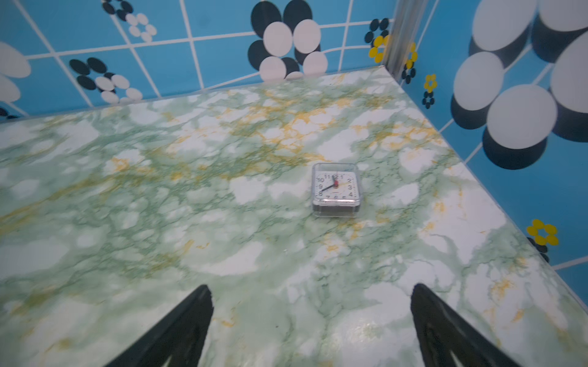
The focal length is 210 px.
Operator: Is a small clock in the frame?
Robot: Yes.
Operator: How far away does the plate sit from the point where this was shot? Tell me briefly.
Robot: I can't spot any plate.
